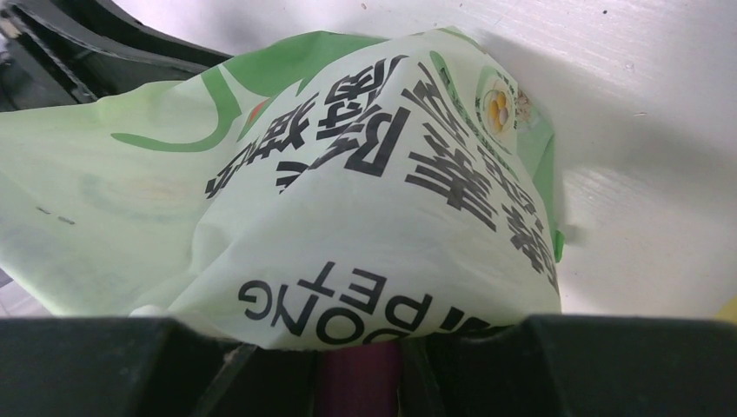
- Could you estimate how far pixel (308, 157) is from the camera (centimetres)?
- 9.6 centimetres
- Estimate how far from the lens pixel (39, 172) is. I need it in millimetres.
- 148 millimetres
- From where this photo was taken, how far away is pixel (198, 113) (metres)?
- 0.187 metres
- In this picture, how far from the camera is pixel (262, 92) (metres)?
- 0.199 metres
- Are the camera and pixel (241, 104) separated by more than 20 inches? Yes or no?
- no
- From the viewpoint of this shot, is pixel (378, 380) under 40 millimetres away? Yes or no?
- no
